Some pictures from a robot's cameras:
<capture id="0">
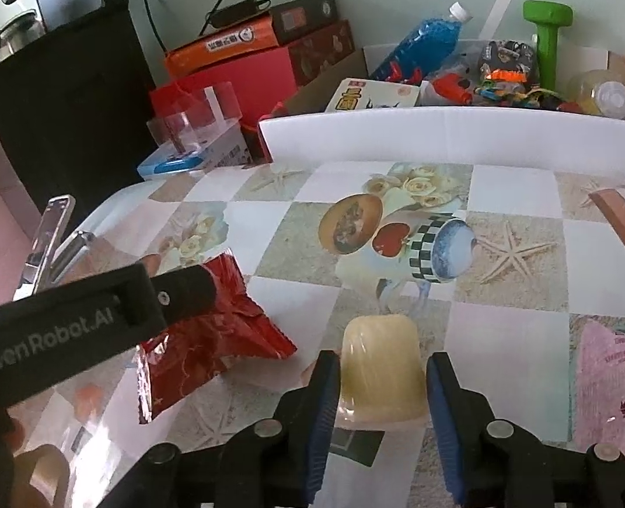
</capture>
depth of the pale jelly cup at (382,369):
4.7in.
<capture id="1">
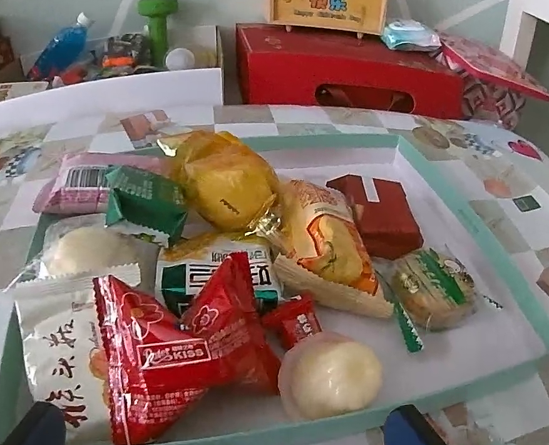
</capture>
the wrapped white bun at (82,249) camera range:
7.1in.
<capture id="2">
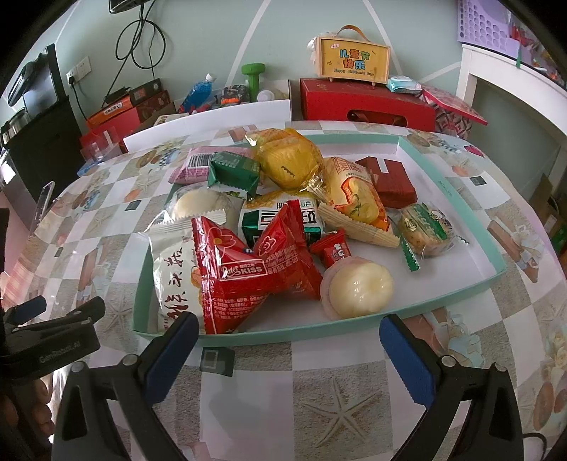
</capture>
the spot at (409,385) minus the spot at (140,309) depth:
-2.5in.
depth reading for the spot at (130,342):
5.3in.
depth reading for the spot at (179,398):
4.4in.
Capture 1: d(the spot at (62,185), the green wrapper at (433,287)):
9.4in.
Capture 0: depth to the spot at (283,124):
13.3in.
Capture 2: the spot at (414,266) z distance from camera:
5.6in.
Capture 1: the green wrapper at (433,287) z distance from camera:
7.8in.
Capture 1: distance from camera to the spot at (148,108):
17.3in.
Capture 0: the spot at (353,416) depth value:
4.7in.
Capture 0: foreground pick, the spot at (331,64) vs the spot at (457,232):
The spot at (457,232).
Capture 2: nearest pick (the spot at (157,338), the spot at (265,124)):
The spot at (157,338).
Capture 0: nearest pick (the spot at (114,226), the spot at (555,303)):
The spot at (555,303).
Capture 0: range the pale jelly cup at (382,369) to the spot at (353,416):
0.8in.
